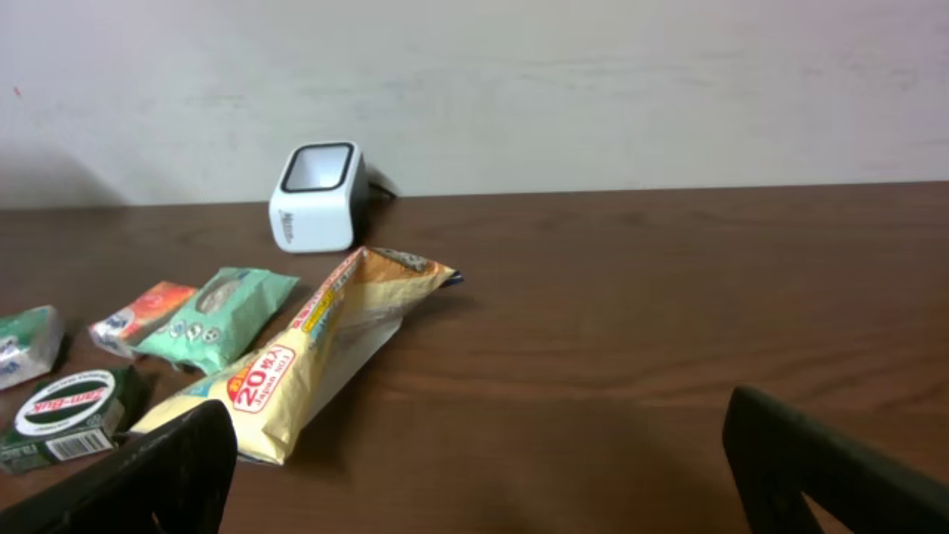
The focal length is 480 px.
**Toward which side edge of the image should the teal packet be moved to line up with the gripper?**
Right

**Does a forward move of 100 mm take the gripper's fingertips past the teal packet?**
No

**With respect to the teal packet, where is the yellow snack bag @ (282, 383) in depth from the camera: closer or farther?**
Closer

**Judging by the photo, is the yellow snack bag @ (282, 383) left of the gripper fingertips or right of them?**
Left

